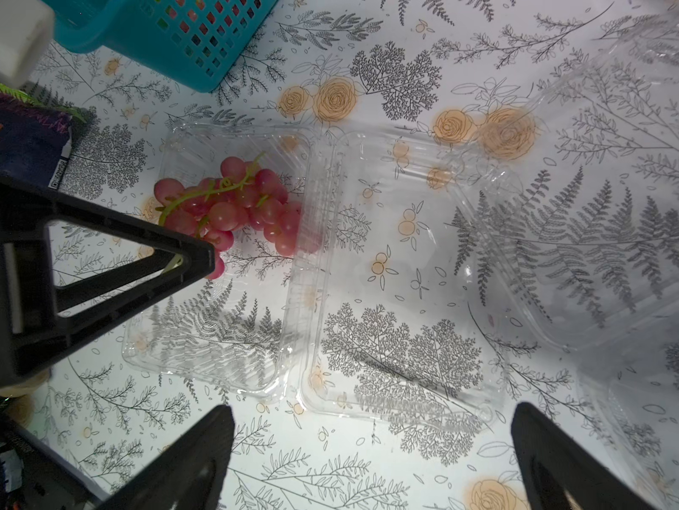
**Question:** up or down in the picture so the gripper points at the teal basket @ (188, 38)
A: up B: down
**Answer:** A: up

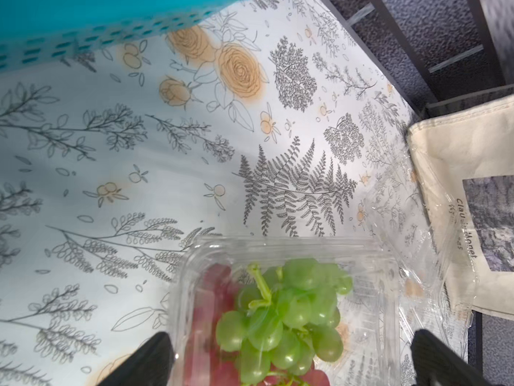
**Question:** up or down in the picture so the gripper points at the container @ (364, 372)
A: up B: down
**Answer:** B: down

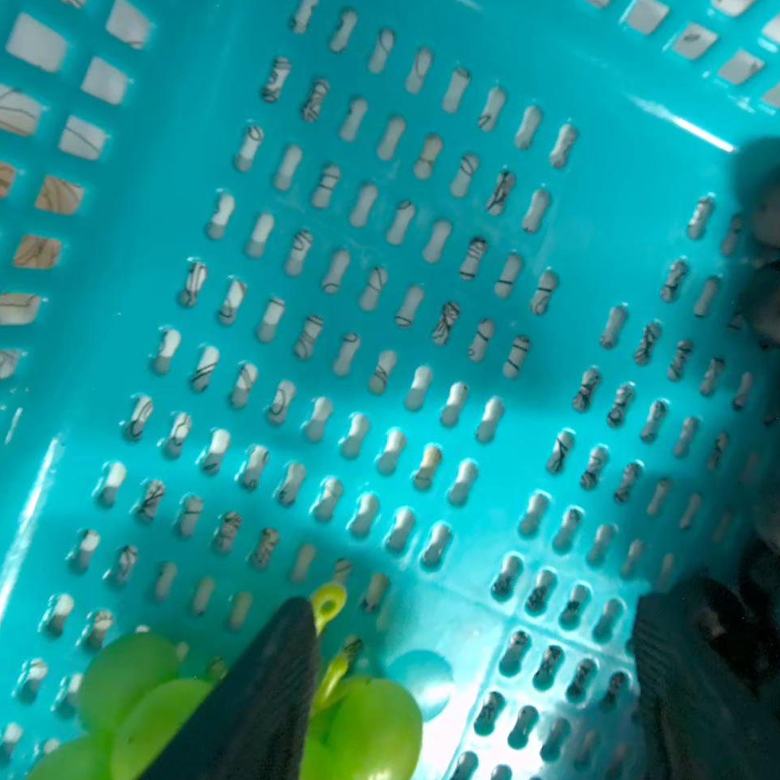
**Question:** up or down in the picture so the gripper points at the teal basket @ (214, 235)
A: down B: up
**Answer:** B: up

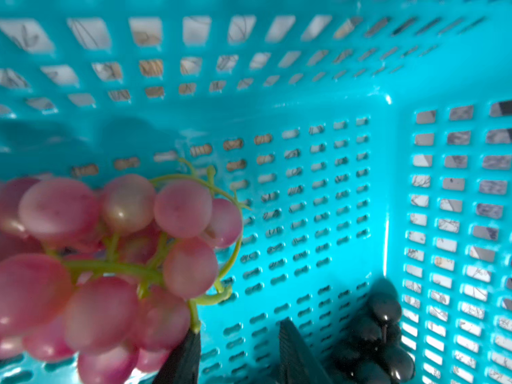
**Question:** up or down in the picture so the gripper points at the teal basket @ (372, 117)
A: up B: down
**Answer:** A: up

